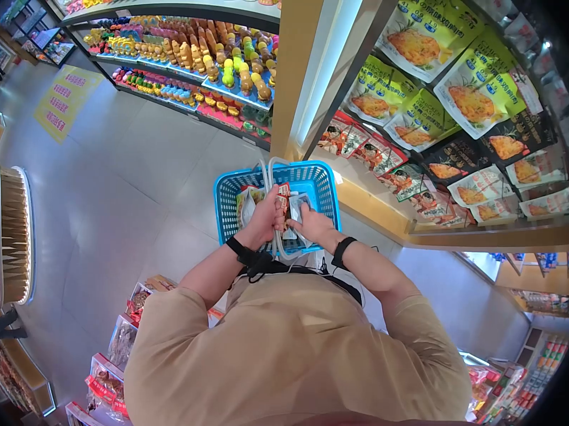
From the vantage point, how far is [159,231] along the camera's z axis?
4.787 feet

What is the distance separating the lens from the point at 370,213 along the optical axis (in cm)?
146.2

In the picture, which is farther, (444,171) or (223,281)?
(444,171)

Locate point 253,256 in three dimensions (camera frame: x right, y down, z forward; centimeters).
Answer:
(-6.9, 10.0, 48.9)

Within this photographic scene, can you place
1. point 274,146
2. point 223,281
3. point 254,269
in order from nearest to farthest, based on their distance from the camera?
1. point 223,281
2. point 254,269
3. point 274,146

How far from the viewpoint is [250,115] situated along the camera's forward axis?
1.230 metres

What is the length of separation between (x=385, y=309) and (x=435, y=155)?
0.523m

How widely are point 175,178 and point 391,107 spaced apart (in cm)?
147.8

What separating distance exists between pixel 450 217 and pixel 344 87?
90.8 cm

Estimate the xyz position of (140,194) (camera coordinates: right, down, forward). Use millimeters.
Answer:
(-1115, -134, 1434)

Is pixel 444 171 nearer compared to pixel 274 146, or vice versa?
pixel 444 171

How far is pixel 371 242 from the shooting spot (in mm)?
1620

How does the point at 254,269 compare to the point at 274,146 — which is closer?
the point at 254,269

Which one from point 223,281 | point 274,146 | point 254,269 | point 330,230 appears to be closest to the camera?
point 223,281

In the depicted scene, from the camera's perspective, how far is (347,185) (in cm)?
141.6

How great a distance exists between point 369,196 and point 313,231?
1010mm

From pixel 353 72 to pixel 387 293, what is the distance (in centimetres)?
49.6

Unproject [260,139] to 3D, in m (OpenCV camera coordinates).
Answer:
(-0.157, -0.490, 1.402)

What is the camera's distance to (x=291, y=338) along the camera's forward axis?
26.2cm

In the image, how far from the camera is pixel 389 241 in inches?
63.08

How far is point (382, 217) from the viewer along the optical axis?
4.864 ft

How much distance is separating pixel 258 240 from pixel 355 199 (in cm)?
110.4

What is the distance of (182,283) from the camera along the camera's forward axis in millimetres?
405
